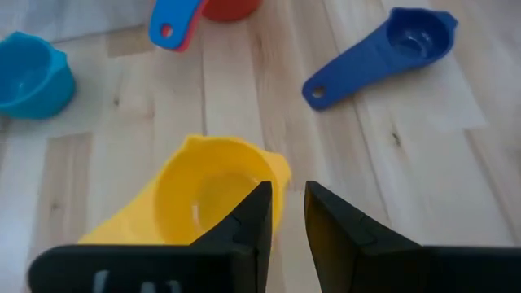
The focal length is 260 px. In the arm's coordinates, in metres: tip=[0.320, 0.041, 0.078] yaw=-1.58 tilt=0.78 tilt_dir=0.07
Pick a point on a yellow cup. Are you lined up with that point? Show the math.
Yellow cup: at (213, 189)
Where the gripper would land, going straight down: (288, 223)
Gap right in the picture ≈ -0.052 m
Gap up in the picture ≈ 0.024 m
Picture right, in the arm's axes = (cos(yaw), sin(yaw)) = (cos(-1.58), sin(-1.58)) = (-0.009, -1.000)
Picture up, in the arm's axes = (-sin(yaw), cos(yaw)) = (1.000, -0.009)
Move = gap right × picture right + gap up × picture up = -0.052 × (-0.009, -1.000) + 0.024 × (1.000, -0.009) = (0.024, 0.052) m
New position = tip + move = (0.320, 0.041) + (0.024, 0.052) = (0.344, 0.093) m
Distance to move = √(0.024² + 0.052²) = 0.057 m
Lined up (within 0.02 m)? 0.057 ≥ 0.02, so no
